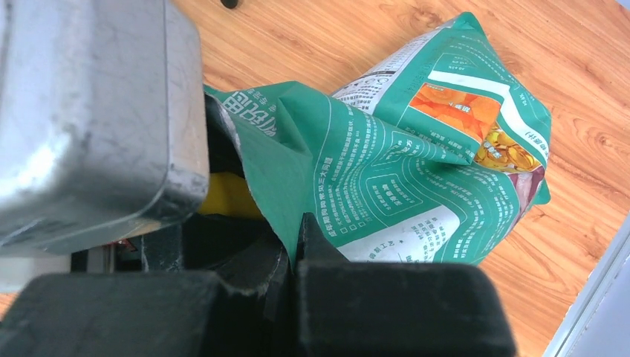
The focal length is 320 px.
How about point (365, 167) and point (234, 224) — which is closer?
point (234, 224)

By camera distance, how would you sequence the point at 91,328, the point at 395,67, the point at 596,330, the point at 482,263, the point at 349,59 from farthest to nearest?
the point at 596,330 → the point at 482,263 → the point at 349,59 → the point at 395,67 → the point at 91,328

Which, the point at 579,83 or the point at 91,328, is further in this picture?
the point at 579,83

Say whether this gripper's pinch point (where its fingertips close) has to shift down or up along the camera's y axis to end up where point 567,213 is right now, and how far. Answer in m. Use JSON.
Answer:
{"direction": "down", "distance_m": 0.029}

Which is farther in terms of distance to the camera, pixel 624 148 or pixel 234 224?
pixel 624 148

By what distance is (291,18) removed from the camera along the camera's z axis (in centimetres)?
36.6

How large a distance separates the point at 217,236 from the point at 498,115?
8.38 inches

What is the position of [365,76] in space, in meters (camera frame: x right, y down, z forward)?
(0.045, -0.083, 0.264)

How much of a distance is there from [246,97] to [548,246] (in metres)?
0.440

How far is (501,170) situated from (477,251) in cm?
5.8

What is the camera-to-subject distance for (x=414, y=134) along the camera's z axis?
0.712 ft

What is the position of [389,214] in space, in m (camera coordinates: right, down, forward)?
(0.044, 0.022, 0.182)

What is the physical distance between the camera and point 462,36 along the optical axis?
0.910 ft

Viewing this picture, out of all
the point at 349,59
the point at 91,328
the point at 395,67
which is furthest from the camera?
the point at 349,59

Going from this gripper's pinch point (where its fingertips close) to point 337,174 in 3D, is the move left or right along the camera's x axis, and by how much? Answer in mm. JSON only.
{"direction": "right", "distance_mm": 20}

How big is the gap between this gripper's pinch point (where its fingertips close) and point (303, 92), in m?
0.060

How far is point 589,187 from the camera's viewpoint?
40.8 centimetres

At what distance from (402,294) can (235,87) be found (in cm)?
36.5

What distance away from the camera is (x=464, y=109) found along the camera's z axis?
0.723ft

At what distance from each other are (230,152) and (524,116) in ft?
0.732

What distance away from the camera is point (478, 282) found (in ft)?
0.109

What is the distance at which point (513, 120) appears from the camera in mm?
234

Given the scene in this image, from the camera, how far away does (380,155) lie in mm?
183

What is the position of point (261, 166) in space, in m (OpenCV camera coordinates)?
(-0.018, -0.003, 0.112)

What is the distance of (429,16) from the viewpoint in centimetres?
37.9

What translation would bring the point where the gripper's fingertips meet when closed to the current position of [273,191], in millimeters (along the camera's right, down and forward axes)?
(-7, -13, -41)

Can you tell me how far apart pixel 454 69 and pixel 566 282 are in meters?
0.359
